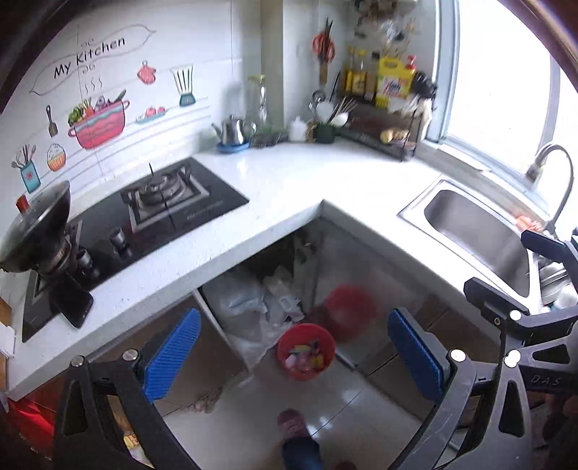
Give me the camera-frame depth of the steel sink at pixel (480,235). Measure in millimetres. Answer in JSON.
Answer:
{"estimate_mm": 558}
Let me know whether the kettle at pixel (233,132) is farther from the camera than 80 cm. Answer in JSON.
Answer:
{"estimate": false}
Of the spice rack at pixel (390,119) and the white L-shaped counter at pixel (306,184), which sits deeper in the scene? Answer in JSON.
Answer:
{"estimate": "spice rack"}
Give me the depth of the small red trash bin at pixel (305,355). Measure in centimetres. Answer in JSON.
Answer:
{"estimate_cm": 89.6}
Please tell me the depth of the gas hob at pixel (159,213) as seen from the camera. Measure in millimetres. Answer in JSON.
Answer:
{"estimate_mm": 447}
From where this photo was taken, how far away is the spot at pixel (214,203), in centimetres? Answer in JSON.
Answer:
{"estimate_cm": 47.1}
